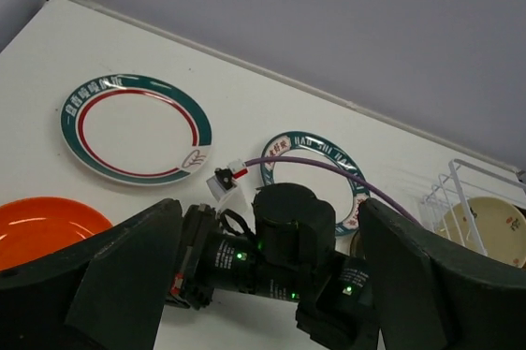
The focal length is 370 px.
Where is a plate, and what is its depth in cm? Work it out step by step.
Position in the image: (133, 126)
Edges: (62, 130), (211, 130)
Apparent size = 211 − 62 = 149 px
True size ≈ 19.3 cm
Depth = focal length × true size / apparent size = 370 × 19.3 / 149 = 47.9 cm
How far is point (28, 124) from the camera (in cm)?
45.0
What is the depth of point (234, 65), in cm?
70.6
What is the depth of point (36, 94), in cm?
48.1
